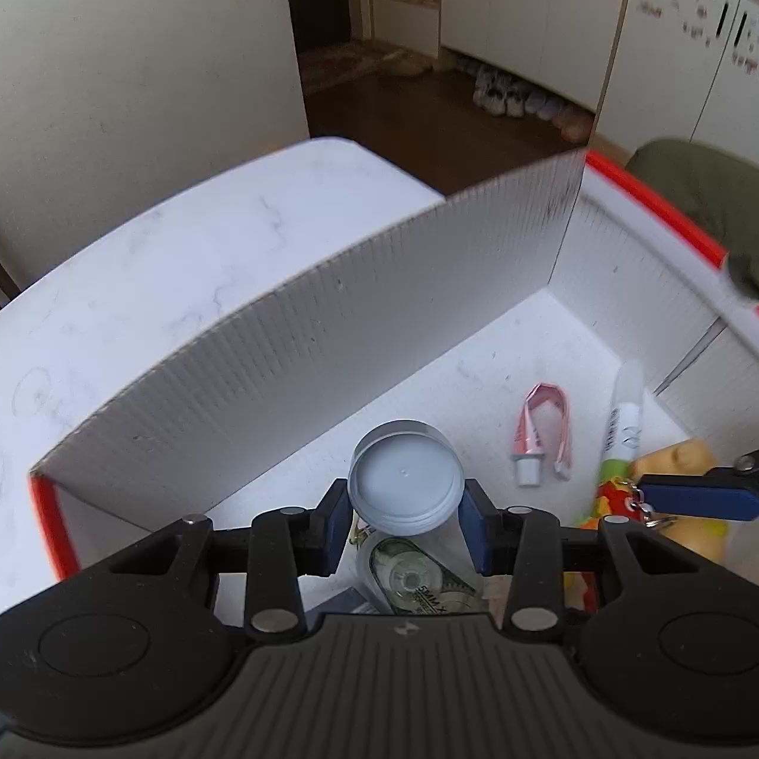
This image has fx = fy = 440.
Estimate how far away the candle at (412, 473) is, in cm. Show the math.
Actual span ~ 3.8 cm
Opposite edges: (353, 507), (454, 451)
Span in the image = sqrt((454 - 353)**2 + (507 - 451)**2) = 115 px
Distance from the camera = focal length * actual span / span in the image = 440 * 3.8 / 115 = 14.5 cm
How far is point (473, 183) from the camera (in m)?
1.456
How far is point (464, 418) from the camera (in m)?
0.226
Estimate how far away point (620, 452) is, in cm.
19.7
